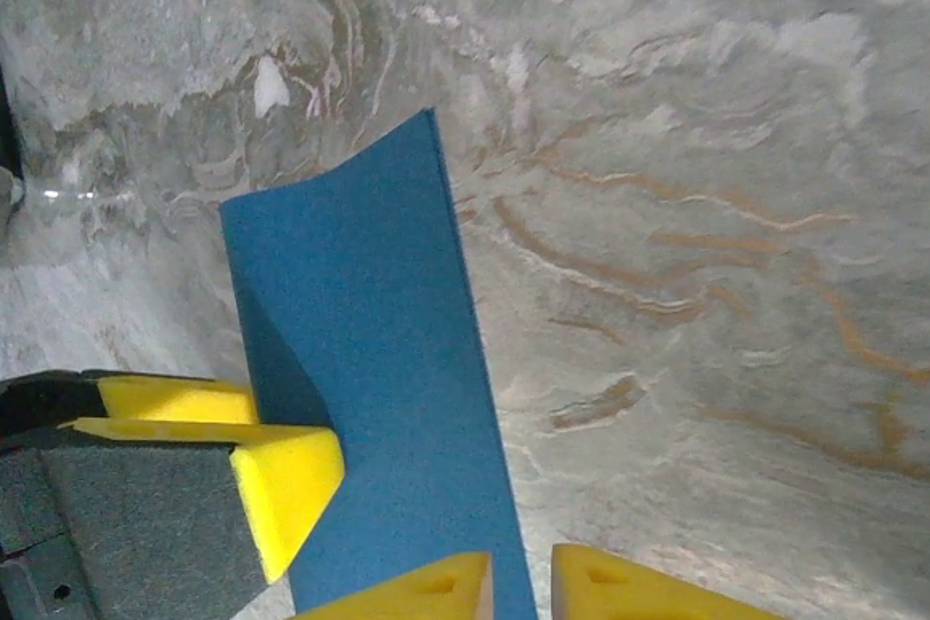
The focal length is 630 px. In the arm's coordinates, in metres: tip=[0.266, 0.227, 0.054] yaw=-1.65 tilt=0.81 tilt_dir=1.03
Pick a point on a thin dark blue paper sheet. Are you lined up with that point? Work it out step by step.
Thin dark blue paper sheet: at (362, 341)
Going straight down, the gripper lands at: (658, 505)
Error right in the picture ≈ -0.089 m
Error up in the picture ≈ 0.027 m
Picture right, in the arm's axes = (cos(yaw), sin(yaw)) = (cos(-1.65), sin(-1.65)) = (-0.079, -0.997)
Picture up, in the arm's axes = (-sin(yaw), cos(yaw)) = (0.997, -0.079)
Move = error right × picture right + error up × picture up = -0.089 × (-0.079, -0.997) + 0.027 × (0.997, -0.079) = (0.034, 0.087) m
Target = tip + move = (0.266, 0.227) + (0.034, 0.087) = (0.300, 0.314) m
Distance to move = √(0.034² + 0.087²) = 0.093 m
Lined up (within 0.02 m)? 0.093 ≥ 0.02, so no
